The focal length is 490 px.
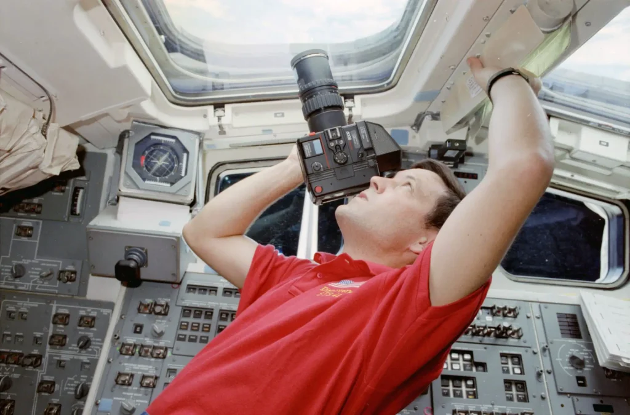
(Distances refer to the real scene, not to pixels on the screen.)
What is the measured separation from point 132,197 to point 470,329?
1863 millimetres

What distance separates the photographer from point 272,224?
3193 millimetres

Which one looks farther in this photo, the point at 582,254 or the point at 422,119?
the point at 582,254

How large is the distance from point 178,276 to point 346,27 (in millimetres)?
1447

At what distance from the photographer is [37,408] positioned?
254 cm

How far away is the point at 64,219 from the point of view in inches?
109

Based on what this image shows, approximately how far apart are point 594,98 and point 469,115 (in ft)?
1.91

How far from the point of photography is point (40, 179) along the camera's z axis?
2355mm

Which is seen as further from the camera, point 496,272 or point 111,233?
point 496,272

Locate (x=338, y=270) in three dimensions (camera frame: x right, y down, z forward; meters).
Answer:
(0.08, 0.22, 1.65)

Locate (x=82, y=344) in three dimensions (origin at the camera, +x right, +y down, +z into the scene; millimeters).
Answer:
(-1200, 709, 2506)

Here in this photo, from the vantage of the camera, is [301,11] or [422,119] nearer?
[301,11]

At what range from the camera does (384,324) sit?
1282 millimetres

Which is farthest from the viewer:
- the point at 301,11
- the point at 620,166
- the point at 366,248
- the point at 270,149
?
the point at 270,149

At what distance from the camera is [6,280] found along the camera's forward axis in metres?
2.68

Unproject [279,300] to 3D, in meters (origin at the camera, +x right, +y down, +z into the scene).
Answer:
(-0.12, 0.31, 1.64)

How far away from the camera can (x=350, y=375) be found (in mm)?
1302

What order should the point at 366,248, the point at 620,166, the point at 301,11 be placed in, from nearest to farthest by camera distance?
the point at 366,248 → the point at 301,11 → the point at 620,166

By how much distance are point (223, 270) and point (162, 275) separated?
2.11 feet

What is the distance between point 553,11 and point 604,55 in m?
0.55

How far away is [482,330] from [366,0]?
1.63m

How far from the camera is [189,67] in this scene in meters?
2.54

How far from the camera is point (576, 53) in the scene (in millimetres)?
2031
